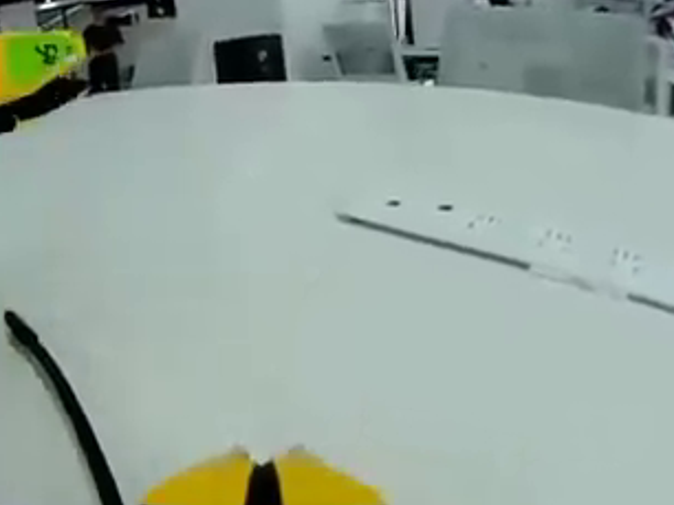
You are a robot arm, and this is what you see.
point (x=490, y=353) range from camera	17 cm.
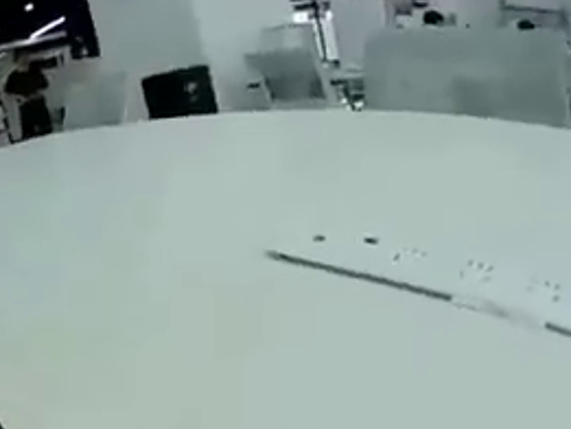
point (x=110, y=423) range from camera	16 cm.
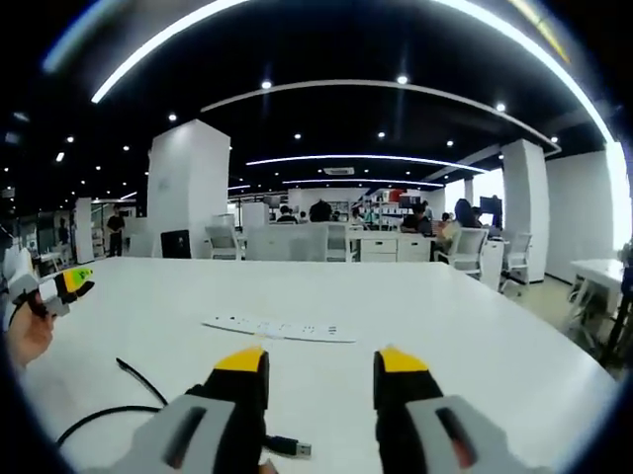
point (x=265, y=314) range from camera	42 cm.
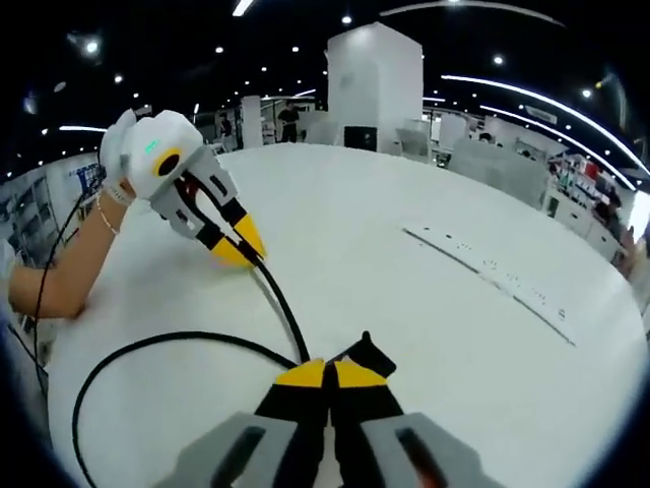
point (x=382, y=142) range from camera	241 cm.
